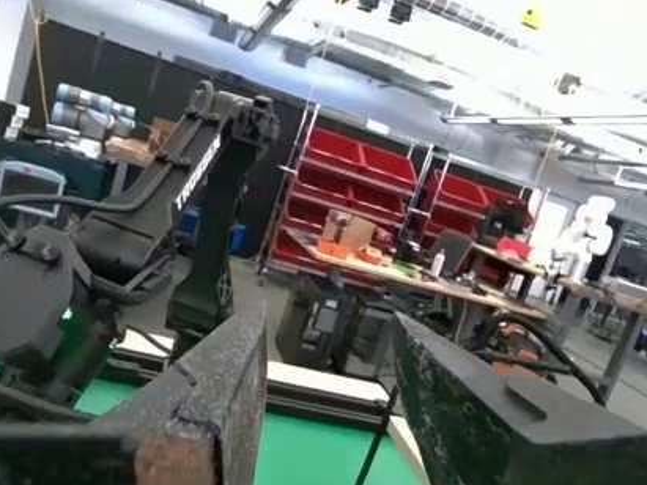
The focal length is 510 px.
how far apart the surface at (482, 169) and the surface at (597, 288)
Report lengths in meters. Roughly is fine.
~1.86 meters
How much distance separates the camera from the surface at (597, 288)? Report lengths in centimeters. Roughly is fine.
~342 centimeters
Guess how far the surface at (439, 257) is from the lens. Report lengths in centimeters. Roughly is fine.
~366 centimeters
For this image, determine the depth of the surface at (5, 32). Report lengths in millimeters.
~4106 millimeters
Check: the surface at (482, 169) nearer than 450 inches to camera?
Yes
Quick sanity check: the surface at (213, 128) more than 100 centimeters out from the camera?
No
